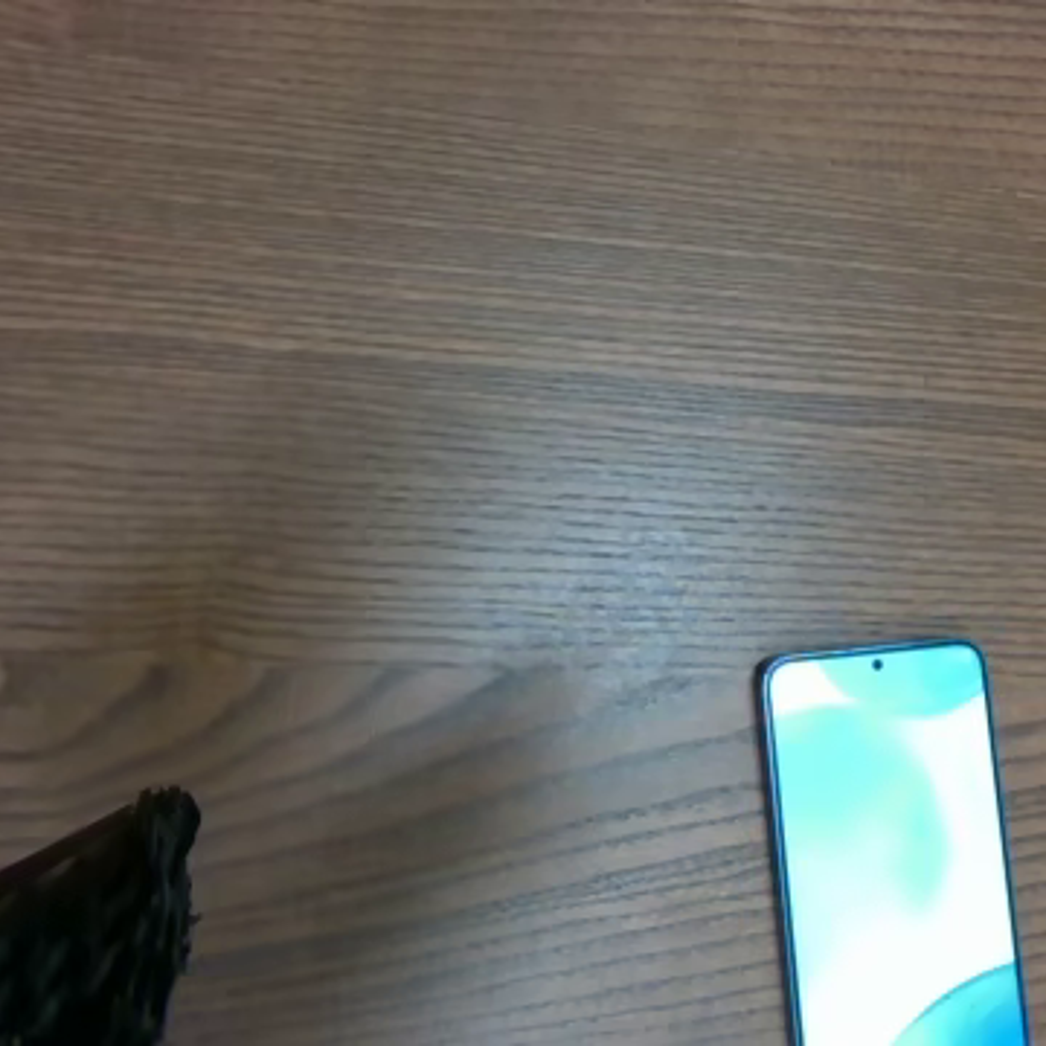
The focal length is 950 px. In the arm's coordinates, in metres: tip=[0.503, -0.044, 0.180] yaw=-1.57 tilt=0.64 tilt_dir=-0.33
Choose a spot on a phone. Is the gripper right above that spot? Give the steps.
Phone: at (887, 817)
Where the gripper would land: (492, 731)
Gap right in the image ≈ 0.118 m
Gap up in the image ≈ -0.026 m
Image right, in the arm's axes = (cos(yaw), sin(yaw)) = (cos(-1.57), sin(-1.57)) = (0.001, -1.000)
Image up, in the arm's axes = (-sin(yaw), cos(yaw)) = (1.000, 0.001)
Move = gap right * image right + gap up * image up = 0.118 * (0.001, -1.000) + (-0.026) * (1.000, 0.001) = (-0.026, -0.118) m
Target = tip + move = (0.503, -0.044) + (-0.026, -0.118) = (0.477, -0.162) m
Distance to move = sqrt((-0.026)^2 + (-0.118)^2) = 0.121 m
Lined up (within 0.02 m)? 0.121 >= 0.02, so no
